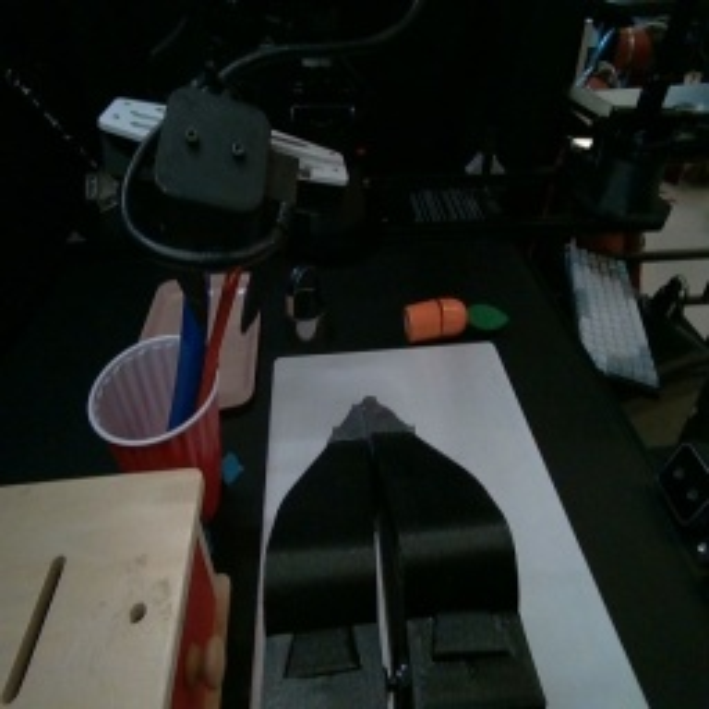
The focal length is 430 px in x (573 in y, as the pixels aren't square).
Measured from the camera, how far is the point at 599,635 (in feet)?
1.01

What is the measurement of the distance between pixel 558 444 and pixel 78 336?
0.60 meters

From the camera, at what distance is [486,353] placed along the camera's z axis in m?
0.52

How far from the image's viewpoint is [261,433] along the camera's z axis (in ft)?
1.46

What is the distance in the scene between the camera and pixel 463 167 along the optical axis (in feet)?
2.87

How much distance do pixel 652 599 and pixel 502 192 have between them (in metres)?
0.66

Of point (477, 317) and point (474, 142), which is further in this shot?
point (474, 142)

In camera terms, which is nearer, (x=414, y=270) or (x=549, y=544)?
(x=549, y=544)

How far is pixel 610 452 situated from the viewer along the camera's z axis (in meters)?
0.42

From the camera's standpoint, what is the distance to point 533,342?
54.1 cm

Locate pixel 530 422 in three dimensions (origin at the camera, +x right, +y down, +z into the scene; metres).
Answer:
(0.184, 0.053, 0.450)

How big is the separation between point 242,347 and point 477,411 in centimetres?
28.4

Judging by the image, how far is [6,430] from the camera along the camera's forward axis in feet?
1.51

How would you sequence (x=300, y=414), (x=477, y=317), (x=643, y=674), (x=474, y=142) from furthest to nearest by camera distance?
(x=474, y=142), (x=477, y=317), (x=300, y=414), (x=643, y=674)

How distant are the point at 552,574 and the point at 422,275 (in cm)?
39.0

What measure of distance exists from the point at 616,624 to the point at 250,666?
0.27 metres

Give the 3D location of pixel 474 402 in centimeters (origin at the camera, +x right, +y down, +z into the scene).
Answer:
(12.9, 3.8, 46.7)

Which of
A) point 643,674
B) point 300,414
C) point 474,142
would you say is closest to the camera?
point 643,674

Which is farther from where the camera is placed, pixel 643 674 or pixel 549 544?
pixel 549 544

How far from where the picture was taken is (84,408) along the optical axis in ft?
1.57

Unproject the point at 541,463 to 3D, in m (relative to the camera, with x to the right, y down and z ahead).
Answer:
(0.179, 0.078, 0.412)

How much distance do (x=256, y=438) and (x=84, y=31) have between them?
2.220 ft

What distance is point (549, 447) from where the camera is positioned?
16.84 inches
